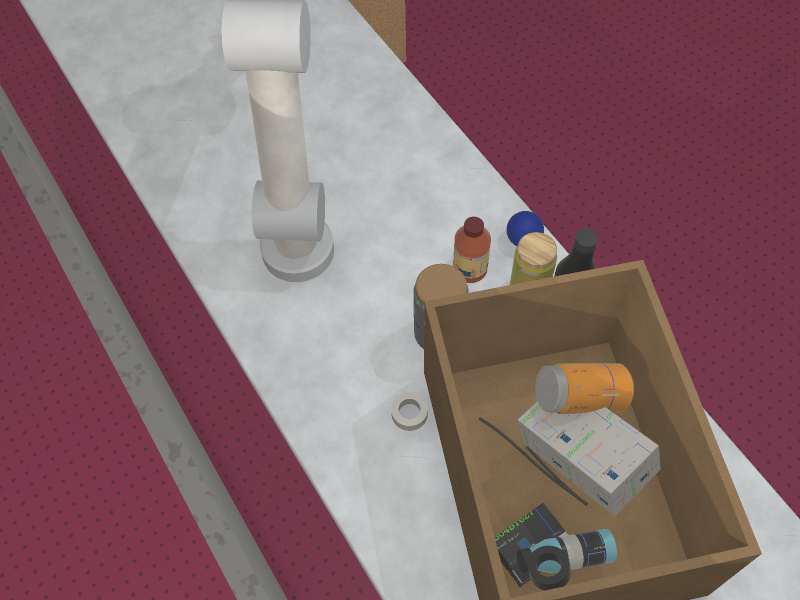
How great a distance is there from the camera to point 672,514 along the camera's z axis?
4.125 ft

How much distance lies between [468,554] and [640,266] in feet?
1.490

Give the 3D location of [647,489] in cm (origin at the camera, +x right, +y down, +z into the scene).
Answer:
(34.9, 26.8, 128.2)

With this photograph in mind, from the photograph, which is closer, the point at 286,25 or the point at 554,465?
the point at 286,25

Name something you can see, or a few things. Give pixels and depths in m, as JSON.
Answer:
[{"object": "jar", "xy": [534, 258], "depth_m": 1.335}]

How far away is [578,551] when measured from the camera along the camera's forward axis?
1174 millimetres

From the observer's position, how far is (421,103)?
1.651 m

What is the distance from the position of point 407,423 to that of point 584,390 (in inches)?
11.15

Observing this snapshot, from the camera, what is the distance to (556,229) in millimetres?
2351

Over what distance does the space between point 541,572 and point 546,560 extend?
2.95 inches

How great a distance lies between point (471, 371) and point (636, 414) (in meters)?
0.250

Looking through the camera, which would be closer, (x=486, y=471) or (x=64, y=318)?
(x=486, y=471)

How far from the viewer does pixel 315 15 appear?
1768 millimetres

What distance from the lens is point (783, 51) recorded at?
104.12 inches

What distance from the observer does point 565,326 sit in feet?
4.323

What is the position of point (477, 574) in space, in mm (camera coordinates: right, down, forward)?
(100, 356, 1177)

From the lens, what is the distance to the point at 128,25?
176.5 centimetres

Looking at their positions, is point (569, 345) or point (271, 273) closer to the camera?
point (569, 345)
